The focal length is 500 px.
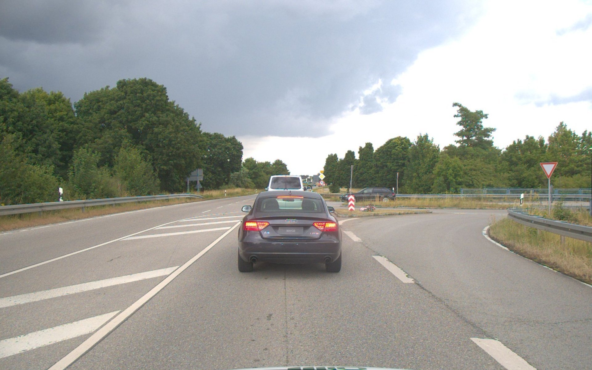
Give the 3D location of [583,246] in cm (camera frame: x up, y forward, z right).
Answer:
(-141, 1136, 645)

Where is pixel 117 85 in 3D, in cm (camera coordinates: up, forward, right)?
(1002, 5439, -2009)

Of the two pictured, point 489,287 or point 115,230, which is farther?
point 115,230

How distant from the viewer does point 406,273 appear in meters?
8.78

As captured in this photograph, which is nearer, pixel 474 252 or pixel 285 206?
pixel 285 206

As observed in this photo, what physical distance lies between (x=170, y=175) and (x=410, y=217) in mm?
39793

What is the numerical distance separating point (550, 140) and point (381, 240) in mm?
70712

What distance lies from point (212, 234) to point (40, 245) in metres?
4.84

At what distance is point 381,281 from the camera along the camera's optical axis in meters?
7.92

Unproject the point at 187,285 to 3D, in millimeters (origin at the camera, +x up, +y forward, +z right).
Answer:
(-1522, 7686, -1754)

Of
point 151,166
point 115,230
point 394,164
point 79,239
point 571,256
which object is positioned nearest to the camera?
point 571,256

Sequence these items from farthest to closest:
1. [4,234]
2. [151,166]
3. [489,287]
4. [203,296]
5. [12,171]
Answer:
[151,166] > [12,171] > [4,234] > [489,287] > [203,296]

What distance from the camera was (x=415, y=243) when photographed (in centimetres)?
1349

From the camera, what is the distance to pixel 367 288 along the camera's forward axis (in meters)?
7.42

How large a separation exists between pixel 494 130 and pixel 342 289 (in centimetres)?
5178

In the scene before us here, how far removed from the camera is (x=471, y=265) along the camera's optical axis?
384 inches

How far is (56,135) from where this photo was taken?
146ft

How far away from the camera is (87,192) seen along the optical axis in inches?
1137

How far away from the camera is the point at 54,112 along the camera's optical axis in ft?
171

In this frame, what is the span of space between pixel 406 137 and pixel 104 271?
73.7 metres

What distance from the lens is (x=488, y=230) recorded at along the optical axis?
59.6 feet

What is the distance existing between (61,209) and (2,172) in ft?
9.73

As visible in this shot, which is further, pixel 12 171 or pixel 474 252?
pixel 12 171
